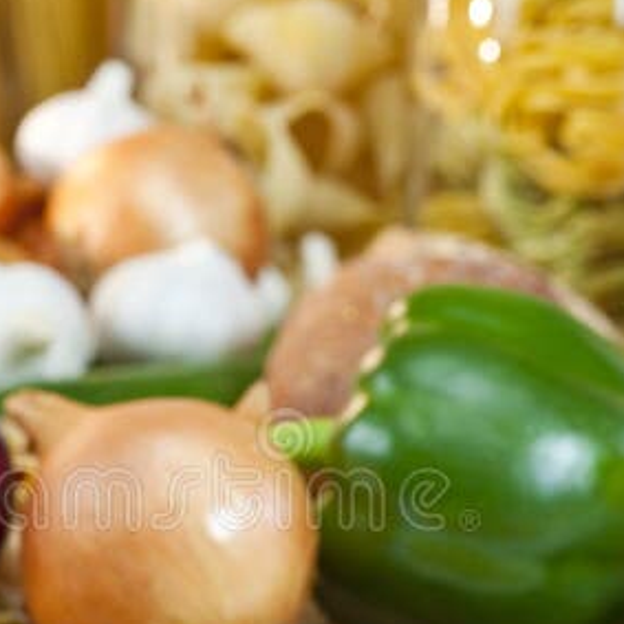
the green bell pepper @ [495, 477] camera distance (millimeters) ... 789
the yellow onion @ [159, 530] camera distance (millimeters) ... 769
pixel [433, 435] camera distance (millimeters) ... 794
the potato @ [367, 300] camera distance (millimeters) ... 919
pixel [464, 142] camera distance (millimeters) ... 1068
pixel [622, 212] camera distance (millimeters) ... 1044
